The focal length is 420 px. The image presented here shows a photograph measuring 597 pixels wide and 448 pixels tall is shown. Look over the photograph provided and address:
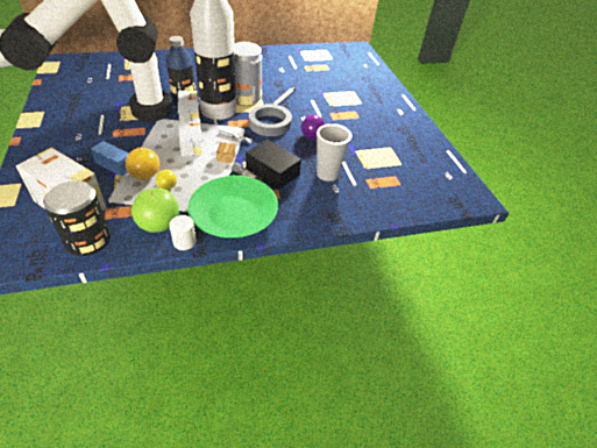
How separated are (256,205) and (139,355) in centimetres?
80.9

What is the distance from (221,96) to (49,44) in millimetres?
349

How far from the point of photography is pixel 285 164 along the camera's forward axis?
830mm

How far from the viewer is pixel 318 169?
86.6cm

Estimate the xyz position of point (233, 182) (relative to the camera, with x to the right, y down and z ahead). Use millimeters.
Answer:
(-129, -83, 821)

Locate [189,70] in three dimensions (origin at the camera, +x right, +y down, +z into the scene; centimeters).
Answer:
(-26.4, -37.1, 99.2)

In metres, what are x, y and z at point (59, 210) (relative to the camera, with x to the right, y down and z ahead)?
(-0.355, -0.021, 0.615)

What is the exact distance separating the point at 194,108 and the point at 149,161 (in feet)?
0.719

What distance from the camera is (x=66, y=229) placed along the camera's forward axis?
0.641m

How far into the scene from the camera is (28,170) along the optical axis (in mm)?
703

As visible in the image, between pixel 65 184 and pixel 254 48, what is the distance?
0.552 meters

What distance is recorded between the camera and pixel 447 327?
1476 millimetres

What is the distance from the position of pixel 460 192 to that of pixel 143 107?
2.386 feet

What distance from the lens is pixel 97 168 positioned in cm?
84.8

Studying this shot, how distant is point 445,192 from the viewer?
2.871ft

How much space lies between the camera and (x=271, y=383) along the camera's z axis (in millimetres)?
1295

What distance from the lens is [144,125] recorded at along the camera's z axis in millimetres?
963
